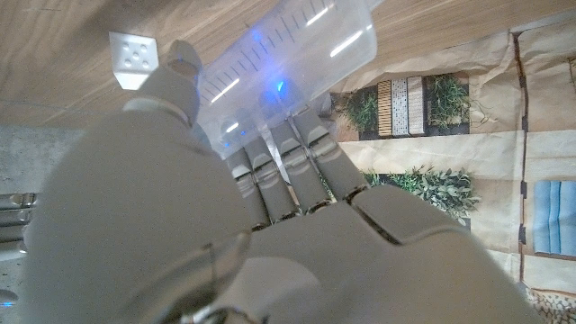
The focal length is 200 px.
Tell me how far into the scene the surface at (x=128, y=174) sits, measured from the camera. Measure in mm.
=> about 46 millimeters
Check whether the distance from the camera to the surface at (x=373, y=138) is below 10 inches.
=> no
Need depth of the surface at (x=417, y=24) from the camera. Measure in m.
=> about 0.330 meters
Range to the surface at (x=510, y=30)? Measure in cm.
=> about 37.8 centimeters
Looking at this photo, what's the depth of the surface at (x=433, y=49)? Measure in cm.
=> about 41.9 centimeters
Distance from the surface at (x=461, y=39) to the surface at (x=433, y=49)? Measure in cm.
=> about 4.4 centimeters
